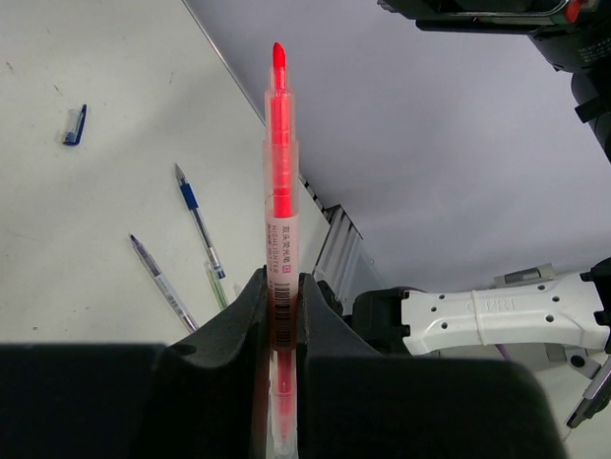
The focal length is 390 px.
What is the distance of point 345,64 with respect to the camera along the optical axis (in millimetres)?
582

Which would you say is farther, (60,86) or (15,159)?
(60,86)

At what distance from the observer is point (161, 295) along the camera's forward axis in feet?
1.223

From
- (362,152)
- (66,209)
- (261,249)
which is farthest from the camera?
(362,152)

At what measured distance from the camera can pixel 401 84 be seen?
0.578 m

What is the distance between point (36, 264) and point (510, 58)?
594 mm

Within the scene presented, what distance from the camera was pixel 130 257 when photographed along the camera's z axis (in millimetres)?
357

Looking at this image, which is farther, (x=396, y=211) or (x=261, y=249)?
(x=396, y=211)

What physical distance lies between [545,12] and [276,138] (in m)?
0.088

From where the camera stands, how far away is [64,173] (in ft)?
1.077

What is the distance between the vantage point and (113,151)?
0.374 metres

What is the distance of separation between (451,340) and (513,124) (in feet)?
1.139

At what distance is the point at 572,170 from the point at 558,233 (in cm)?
12.3

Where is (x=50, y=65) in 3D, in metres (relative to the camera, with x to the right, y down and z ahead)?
(-0.231, -0.148, 0.345)

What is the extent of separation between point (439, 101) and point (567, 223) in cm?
30.8

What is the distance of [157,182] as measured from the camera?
0.407 m

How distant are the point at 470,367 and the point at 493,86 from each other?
611 mm

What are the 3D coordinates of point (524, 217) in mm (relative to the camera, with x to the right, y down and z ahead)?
(377, -21, 659)

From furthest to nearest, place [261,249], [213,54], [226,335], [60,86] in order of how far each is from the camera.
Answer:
[213,54] → [261,249] → [60,86] → [226,335]

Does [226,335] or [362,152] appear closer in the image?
[226,335]

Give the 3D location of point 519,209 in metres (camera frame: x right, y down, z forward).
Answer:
(0.365, -0.034, 0.652)

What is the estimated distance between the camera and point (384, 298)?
1.569 feet

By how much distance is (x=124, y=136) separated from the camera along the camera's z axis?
390 mm
